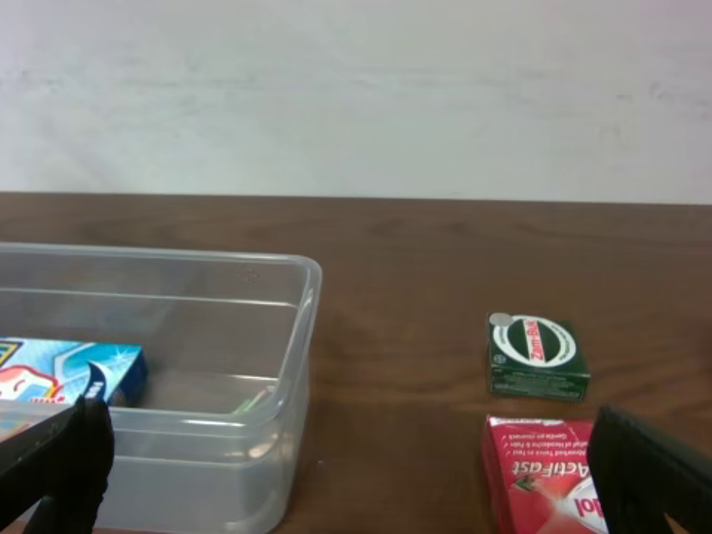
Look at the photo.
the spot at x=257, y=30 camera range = 510 mm.
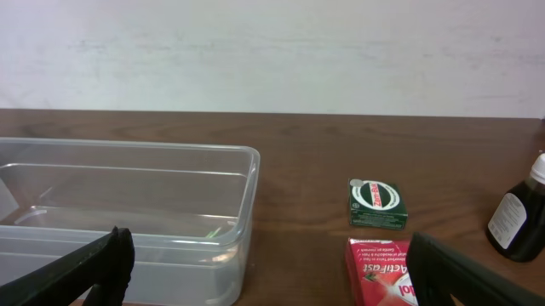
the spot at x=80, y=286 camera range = 70 mm.
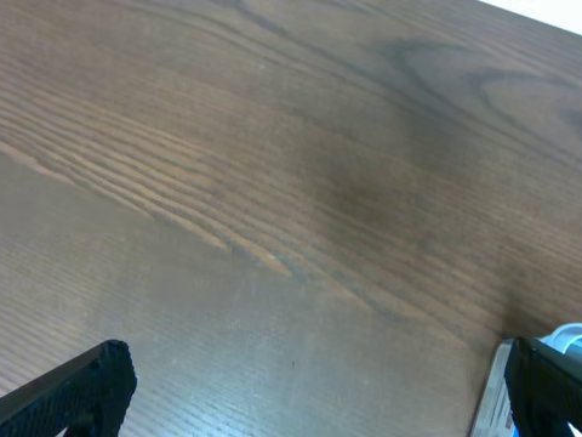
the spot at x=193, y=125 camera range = 380 mm.
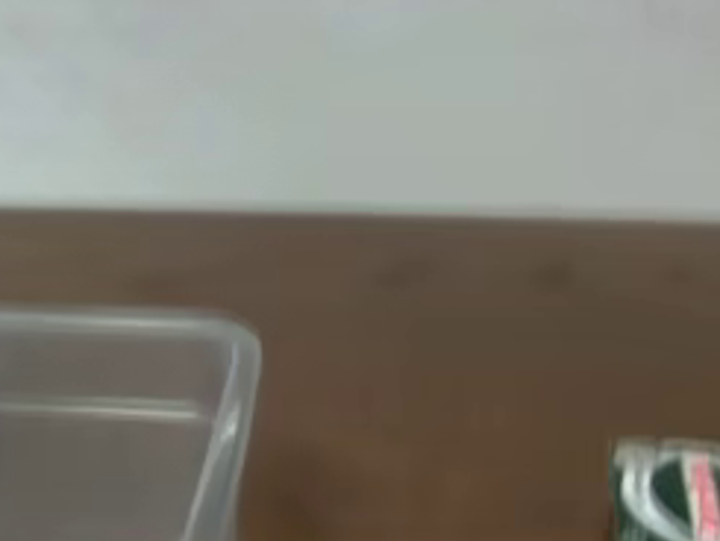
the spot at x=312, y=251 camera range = 564 mm.
